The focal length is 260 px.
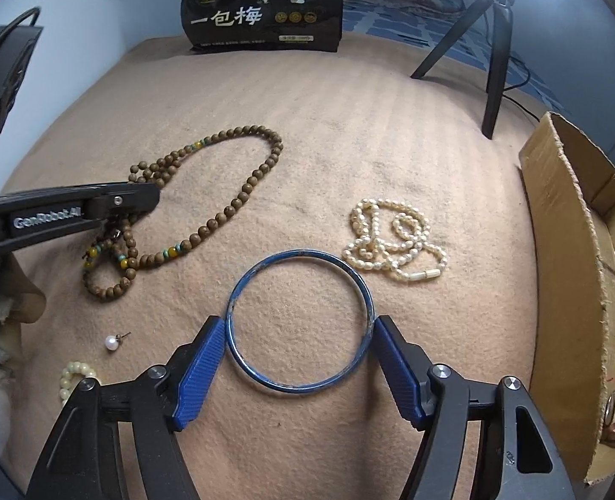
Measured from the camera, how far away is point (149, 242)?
14.2 centimetres

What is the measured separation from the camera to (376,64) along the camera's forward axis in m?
0.260

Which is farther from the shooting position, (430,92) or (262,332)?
(430,92)

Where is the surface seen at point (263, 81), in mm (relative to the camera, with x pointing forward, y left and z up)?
(232, 44, 177)

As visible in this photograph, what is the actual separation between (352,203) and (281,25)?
296mm

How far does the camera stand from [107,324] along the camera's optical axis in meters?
0.117

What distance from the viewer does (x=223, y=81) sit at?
0.782ft

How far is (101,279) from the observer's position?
0.427 ft

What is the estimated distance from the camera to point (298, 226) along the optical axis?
14.6cm

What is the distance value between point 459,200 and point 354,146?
84mm

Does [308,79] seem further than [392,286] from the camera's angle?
Yes

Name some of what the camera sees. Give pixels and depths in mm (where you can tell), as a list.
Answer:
- black printed bag (261, 11)
- cream bead bracelet (75, 372)
- pearl earring (112, 343): 108 mm
- cardboard box (577, 275)
- white pearl necklace (394, 240)
- blue bangle (300, 323)

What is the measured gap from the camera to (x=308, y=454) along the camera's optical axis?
0.298ft

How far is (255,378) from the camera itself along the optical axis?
105 millimetres

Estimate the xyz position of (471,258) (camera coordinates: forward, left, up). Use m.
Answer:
(0.134, -0.097, -0.005)

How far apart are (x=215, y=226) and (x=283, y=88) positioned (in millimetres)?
168

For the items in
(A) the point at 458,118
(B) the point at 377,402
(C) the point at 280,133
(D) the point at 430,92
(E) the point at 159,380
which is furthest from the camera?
(D) the point at 430,92

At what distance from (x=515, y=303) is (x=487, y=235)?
1.87 inches
